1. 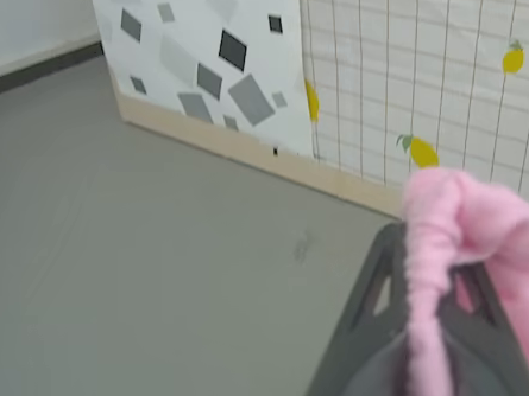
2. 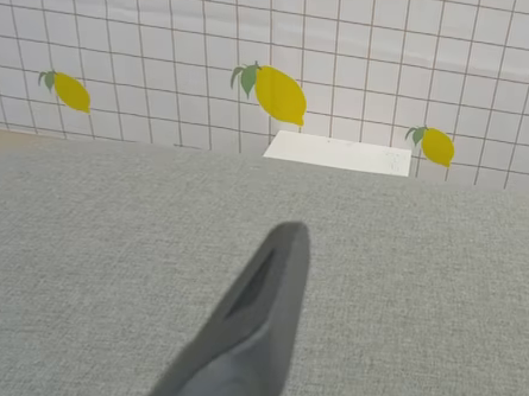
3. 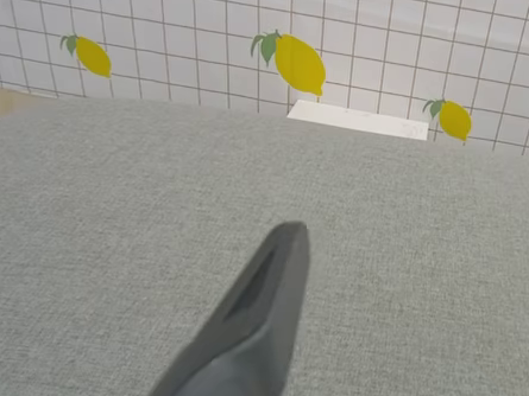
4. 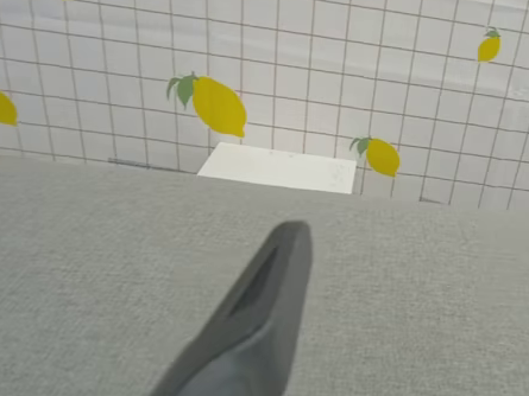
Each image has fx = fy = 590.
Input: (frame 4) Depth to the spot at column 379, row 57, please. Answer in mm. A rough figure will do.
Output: About 817 millimeters from the camera.
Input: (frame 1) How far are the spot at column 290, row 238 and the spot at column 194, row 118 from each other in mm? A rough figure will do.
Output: Roughly 375 millimeters in a straight line.
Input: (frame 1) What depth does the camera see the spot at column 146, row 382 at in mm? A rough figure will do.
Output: Roughly 845 millimeters from the viewpoint.
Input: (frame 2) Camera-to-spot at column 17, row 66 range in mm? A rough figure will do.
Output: Maybe 1006 millimeters.
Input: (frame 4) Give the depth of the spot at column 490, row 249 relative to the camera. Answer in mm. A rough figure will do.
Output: I'd say 341 millimeters.
